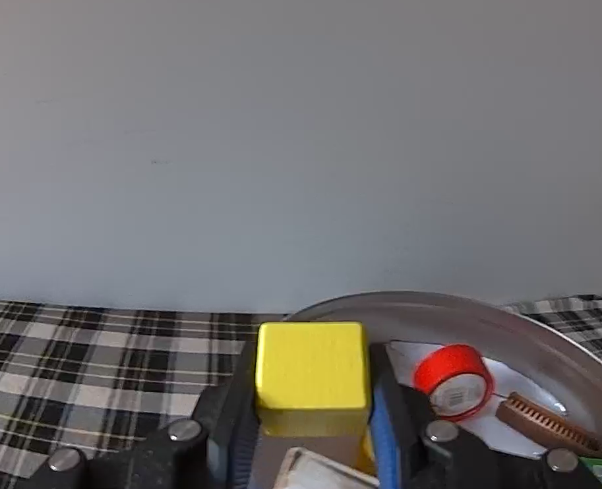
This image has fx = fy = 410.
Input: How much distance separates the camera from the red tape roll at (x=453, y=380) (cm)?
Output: 23.7 centimeters
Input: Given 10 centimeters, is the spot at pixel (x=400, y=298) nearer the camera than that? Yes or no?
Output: No
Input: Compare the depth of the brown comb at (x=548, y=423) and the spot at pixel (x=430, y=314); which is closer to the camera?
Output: The brown comb at (x=548, y=423)
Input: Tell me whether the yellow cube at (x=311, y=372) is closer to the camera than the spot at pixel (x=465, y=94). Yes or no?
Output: Yes
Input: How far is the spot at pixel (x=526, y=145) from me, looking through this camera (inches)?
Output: 14.5 inches
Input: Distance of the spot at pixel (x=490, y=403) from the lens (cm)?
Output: 26.8 centimeters
